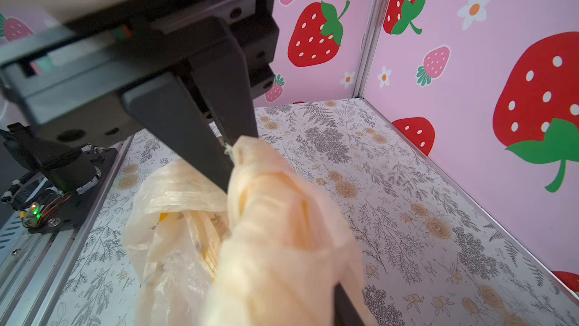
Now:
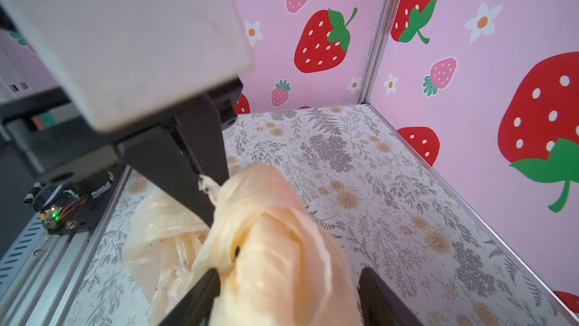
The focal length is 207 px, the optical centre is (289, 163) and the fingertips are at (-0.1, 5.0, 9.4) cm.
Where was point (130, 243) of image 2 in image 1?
[132, 220]
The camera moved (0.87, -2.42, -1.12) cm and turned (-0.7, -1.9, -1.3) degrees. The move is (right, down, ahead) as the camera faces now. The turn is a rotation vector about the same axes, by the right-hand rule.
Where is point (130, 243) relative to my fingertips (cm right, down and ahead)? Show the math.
Match in image 1: (132, 220)
Lens distortion: small
With the camera's turn undone = (132, 220) rotated by (0.7, 1.9, 1.3) degrees = (142, 213)
Parallax in y = 213 − 243 = -30 px
Pixels from centre = 213 − 163 = 50 px
Depth = (focal length × move down − pixels from centre × move ahead) ÷ parallax = (207 × (-2.42) − 50 × (-1.12)) ÷ (-30) = (-500.94 − (-56)) ÷ (-30) = -444.94 ÷ (-30) = 14.8 cm
Right of the camera ≈ -11.4 cm
Down from the camera ≈ 5.4 cm
From the fingertips = (right, down, depth) − fingertips = (-11.4, 5.4, 14.8) − (-0.1, 5.0, 9.4) = (-11.3, 0.4, 5.4) cm
If I closed now, would that point be between the fingertips? no
